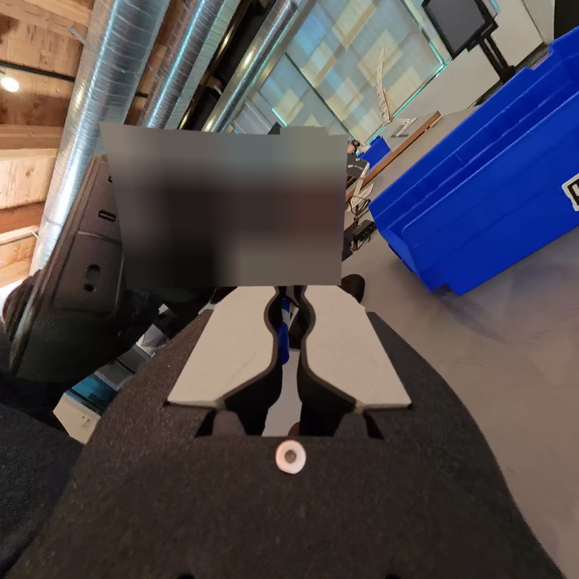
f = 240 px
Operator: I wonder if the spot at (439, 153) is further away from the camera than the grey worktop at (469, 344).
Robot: Yes.
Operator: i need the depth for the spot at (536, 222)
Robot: Approx. 21.4 cm.
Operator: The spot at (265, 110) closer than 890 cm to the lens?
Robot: Yes.
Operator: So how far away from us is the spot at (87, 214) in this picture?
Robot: Approx. 9.6 cm.
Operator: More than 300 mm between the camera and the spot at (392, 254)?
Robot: Yes.
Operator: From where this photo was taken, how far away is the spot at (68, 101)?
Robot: Approx. 269.7 cm.
